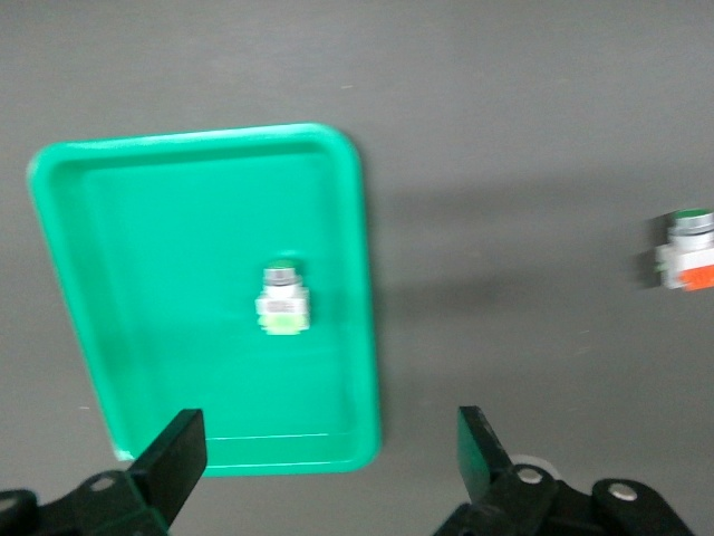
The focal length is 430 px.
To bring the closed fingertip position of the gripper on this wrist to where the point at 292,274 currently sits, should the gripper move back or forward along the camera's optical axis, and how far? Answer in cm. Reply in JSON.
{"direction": "forward", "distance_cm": 20.6}

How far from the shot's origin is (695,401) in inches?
16.75

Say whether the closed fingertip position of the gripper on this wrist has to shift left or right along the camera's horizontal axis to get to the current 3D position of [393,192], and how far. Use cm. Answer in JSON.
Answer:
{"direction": "right", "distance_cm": 3.8}

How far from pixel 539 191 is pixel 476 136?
2.81 inches

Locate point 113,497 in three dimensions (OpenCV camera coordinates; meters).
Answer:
(-0.057, 0.052, 0.100)

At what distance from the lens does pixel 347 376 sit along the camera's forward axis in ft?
1.393

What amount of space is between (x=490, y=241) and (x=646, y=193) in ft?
0.440

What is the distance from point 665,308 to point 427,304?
21.8 centimetres

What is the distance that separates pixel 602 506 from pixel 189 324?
1.265 feet

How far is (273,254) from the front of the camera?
38.6 cm

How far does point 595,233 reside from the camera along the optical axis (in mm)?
373

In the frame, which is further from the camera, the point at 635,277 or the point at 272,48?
the point at 635,277

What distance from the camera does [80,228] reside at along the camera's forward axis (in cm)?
37.5

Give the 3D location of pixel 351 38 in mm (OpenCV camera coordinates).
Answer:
(-6, -179, 328)

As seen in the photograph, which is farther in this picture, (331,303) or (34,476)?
(34,476)

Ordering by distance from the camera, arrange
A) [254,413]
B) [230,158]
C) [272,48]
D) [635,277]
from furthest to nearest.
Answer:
[254,413] > [635,277] > [230,158] > [272,48]

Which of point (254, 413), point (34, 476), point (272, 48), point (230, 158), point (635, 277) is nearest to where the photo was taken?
point (272, 48)

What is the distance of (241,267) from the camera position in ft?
1.285

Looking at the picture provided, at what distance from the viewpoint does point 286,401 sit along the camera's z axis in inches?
17.22

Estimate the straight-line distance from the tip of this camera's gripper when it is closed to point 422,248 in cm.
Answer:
24.2

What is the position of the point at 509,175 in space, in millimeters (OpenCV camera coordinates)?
(124, -81, 359)

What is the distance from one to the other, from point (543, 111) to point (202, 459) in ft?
1.108

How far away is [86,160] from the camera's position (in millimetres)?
347

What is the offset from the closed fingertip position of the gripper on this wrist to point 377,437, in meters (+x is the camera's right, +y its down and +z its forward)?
(0.027, 0.098, 0.257)

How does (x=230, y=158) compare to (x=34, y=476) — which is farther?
(x=34, y=476)

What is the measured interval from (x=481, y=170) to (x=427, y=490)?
13.60 inches

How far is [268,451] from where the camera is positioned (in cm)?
44.2
